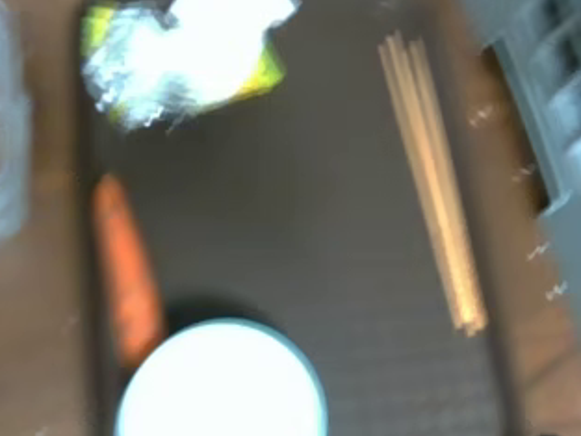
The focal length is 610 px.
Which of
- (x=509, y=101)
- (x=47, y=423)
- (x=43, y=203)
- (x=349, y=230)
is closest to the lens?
(x=47, y=423)

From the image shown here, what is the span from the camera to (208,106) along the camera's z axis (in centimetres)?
46.5

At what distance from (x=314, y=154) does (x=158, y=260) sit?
0.479ft

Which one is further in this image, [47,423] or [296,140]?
[296,140]

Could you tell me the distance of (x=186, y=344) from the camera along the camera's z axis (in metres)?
0.36

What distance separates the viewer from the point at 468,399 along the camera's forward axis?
0.44m

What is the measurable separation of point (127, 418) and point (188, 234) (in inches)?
5.56

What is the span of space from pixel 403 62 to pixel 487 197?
0.13 meters

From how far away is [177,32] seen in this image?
0.45m

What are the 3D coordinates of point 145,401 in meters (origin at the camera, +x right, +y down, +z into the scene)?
(-0.089, 0.112, 0.354)

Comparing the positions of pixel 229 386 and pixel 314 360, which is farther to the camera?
pixel 314 360

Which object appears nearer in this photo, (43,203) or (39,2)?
(43,203)

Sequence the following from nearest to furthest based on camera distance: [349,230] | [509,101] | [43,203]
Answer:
[43,203] < [349,230] < [509,101]

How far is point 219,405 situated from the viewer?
381mm

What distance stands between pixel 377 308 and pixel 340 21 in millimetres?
242

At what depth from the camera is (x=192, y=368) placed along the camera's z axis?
1.229 ft

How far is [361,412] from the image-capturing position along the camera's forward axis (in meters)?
0.42

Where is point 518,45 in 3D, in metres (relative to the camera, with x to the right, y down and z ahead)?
(0.178, -0.135, 0.502)

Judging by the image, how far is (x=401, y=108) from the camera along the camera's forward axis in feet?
1.66

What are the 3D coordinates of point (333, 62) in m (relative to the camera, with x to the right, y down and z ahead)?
(0.033, -0.126, 0.504)

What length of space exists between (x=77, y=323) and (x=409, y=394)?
23.7 centimetres

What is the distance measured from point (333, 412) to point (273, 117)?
0.738 ft

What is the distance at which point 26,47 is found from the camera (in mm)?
450
